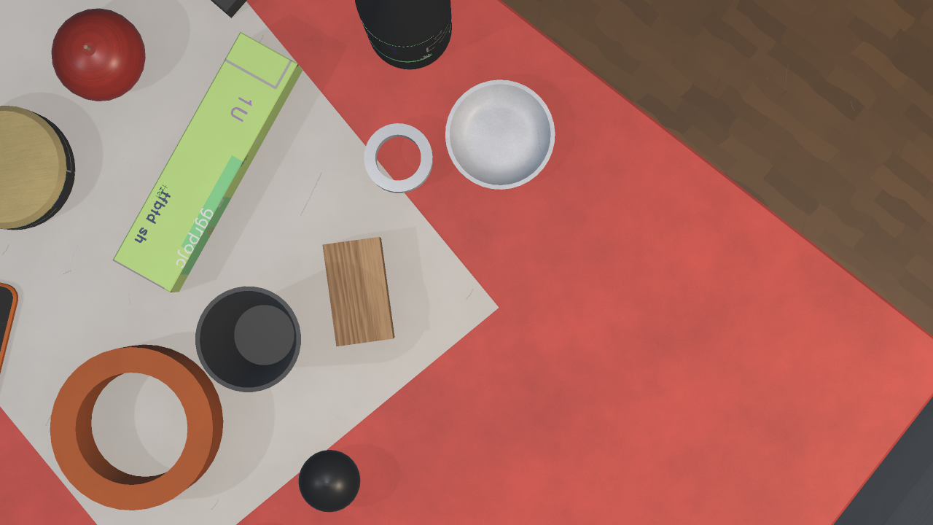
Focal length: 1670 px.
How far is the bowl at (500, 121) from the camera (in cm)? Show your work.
Physical span ≈ 7.6 cm
Opposite edges: (500, 80), (500, 189)
Span in pixels = 189 − 80 = 109 px
Depth = focal length × physical span ÷ span in pixels = 1670 × 7.6 ÷ 109 = 116.4 cm
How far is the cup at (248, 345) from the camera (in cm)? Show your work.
Physical span ≈ 6.9 cm
Opposite edges: (248, 286), (248, 391)
Span in pixels = 391 − 286 = 105 px
Depth = focal length × physical span ÷ span in pixels = 1670 × 6.9 ÷ 105 = 109.7 cm
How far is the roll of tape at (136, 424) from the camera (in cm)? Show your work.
Physical span ≈ 11.5 cm
Opposite edges: (66, 476), (205, 374)
Span in pixels = √((205 − 66)² + (476 − 374)²) = 172 px
Depth = focal length × physical span ÷ span in pixels = 1670 × 11.5 ÷ 172 = 111.7 cm
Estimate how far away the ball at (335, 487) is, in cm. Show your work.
Physical span ≈ 4.2 cm
Opposite edges: (307, 459), (351, 503)
Span in pixels = √((351 − 307)² + (503 − 459)²) = 62 px
Depth = focal length × physical span ÷ span in pixels = 1670 × 4.2 ÷ 62 = 113.1 cm
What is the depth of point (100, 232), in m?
1.179
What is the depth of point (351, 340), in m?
1.151
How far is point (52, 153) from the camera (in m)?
1.145
